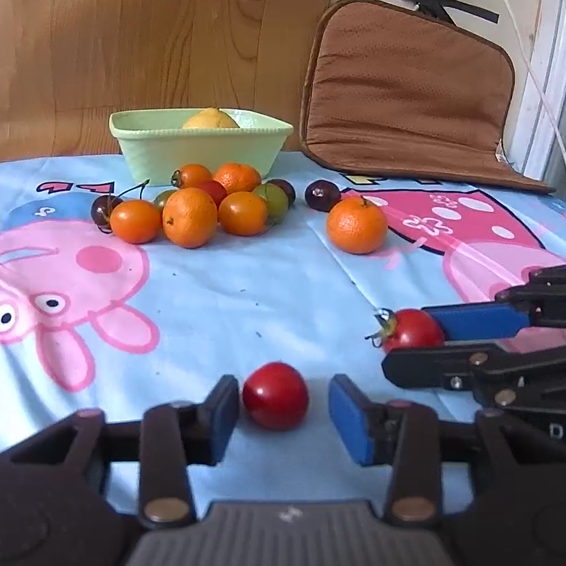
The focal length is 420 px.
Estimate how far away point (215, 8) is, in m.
0.427
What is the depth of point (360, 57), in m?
0.507
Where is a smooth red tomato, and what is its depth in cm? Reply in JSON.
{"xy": [275, 396], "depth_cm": 14.6}
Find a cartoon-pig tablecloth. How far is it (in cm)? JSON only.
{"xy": [0, 379], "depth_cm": 15.0}
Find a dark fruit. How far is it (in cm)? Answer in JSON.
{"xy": [322, 194], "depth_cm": 32.9}
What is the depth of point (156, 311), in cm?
20.7
